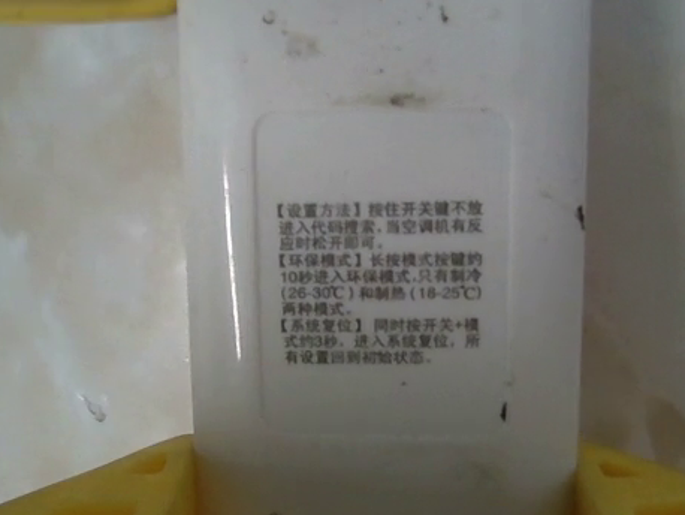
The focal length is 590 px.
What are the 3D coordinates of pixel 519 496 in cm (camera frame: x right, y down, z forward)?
(2.3, 3.1, 7.5)

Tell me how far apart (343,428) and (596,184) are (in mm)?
62

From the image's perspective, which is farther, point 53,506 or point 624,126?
point 624,126

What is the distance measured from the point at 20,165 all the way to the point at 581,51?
0.126m

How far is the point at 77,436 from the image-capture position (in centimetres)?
13.9

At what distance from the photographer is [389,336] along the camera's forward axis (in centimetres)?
7.4

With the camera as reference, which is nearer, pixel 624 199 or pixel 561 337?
pixel 561 337

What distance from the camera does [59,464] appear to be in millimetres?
141

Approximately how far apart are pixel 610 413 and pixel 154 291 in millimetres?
95

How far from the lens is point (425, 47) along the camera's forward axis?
0.232 feet

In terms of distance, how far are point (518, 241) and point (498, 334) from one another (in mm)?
12

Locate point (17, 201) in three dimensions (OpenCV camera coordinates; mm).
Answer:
(-77, -13, 141)

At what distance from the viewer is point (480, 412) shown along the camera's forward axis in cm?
7.5

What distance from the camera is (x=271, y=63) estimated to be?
73 millimetres

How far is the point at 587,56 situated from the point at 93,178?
107mm

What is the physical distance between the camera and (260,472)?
0.255 feet

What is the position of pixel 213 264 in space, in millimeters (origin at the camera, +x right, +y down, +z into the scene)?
(-17, 1, 76)

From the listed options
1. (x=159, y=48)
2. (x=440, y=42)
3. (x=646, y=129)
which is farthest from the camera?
(x=159, y=48)

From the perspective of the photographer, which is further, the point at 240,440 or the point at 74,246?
the point at 74,246

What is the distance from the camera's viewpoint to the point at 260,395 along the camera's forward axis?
0.252 ft

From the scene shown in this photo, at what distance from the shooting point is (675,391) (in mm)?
99

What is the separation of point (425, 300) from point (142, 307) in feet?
0.262

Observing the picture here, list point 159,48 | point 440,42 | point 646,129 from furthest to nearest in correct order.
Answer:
point 159,48 → point 646,129 → point 440,42
